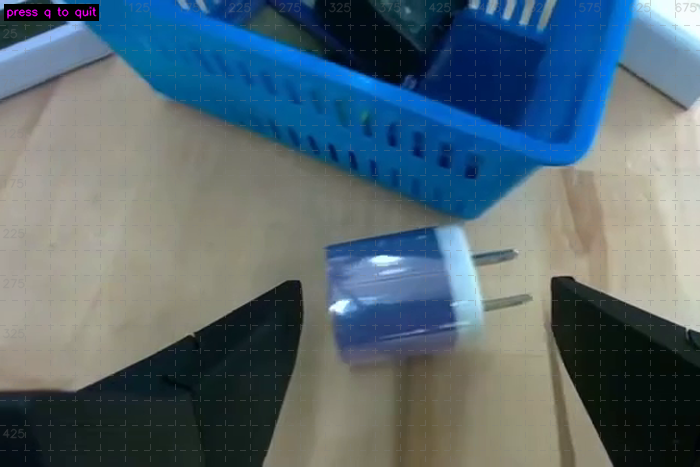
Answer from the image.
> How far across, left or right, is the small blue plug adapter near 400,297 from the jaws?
0.9 centimeters to the left
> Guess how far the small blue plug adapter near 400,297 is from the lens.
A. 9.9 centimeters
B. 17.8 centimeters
A.
